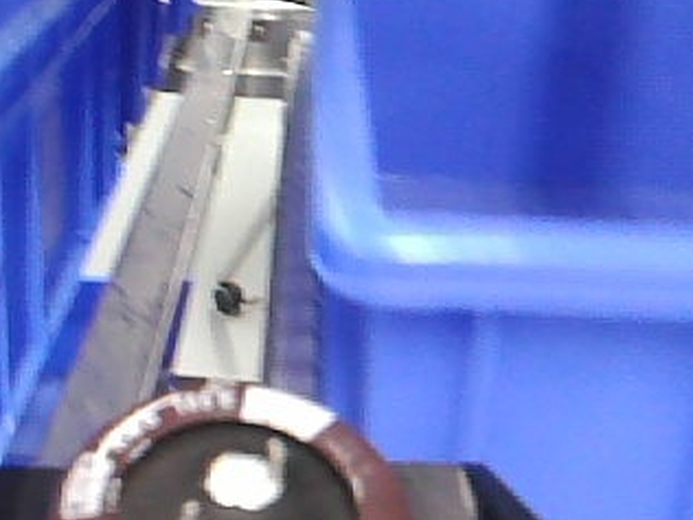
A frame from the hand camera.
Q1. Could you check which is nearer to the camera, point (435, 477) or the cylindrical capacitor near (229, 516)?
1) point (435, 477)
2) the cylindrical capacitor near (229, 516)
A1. 2)

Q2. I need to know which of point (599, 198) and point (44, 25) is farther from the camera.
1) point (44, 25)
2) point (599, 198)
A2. 2)

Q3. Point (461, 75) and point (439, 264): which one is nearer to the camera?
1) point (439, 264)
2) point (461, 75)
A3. 1)

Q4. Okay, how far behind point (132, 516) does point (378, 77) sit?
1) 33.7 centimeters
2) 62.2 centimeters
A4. 2)

